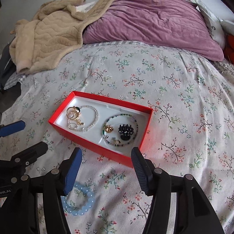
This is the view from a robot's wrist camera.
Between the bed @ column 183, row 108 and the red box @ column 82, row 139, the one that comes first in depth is the red box.
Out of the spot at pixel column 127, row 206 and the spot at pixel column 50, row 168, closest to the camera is the spot at pixel column 127, row 206.
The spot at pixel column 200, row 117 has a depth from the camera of 21.0 centimetres.
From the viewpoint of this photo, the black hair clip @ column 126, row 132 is 17.4 centimetres away.
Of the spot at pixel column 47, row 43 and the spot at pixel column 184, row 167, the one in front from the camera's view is the spot at pixel column 184, row 167.
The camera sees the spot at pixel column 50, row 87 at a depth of 35.7 centimetres.
